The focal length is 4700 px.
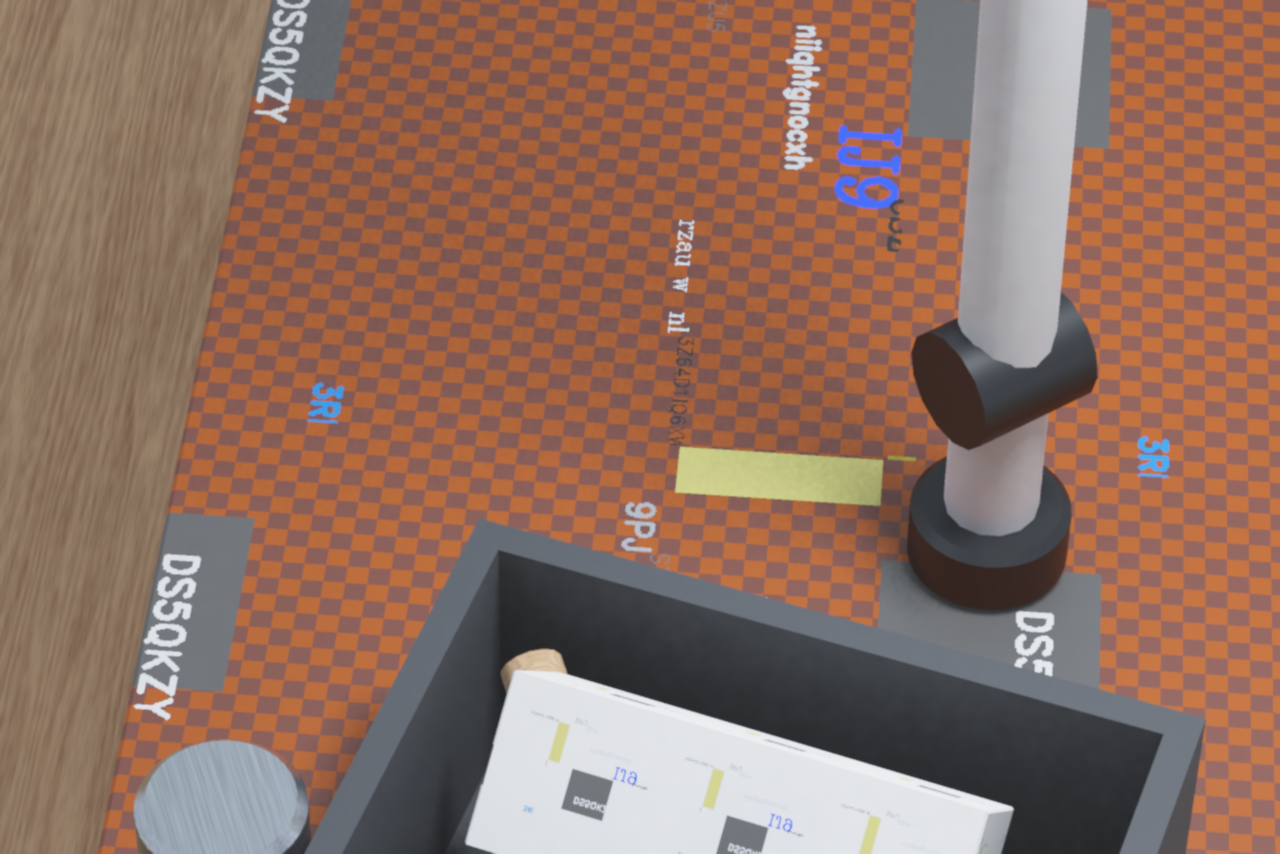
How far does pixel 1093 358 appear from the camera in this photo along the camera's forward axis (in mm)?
1929

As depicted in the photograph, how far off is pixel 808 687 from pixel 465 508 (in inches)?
9.57

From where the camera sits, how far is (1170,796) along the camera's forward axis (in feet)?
5.84

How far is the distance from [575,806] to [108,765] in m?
1.24

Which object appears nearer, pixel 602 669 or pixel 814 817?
pixel 814 817

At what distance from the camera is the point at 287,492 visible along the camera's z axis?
2.05 metres

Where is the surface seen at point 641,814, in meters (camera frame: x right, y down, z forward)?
(0.001, 0.144, 1.743)

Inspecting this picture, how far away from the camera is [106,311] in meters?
3.22

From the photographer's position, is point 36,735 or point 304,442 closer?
point 304,442

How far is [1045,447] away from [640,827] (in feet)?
1.31

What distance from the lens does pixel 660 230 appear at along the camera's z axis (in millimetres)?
2162

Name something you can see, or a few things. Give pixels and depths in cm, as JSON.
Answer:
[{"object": "box", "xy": [696, 786], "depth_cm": 174.0}]

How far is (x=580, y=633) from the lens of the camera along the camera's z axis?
188.3cm

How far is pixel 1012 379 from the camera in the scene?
191.2 cm

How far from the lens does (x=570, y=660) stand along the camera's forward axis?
1.90 m

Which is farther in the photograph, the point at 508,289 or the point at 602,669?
the point at 508,289

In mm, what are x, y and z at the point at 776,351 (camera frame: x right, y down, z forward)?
(61, -34, 2109)

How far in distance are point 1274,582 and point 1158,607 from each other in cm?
5.3
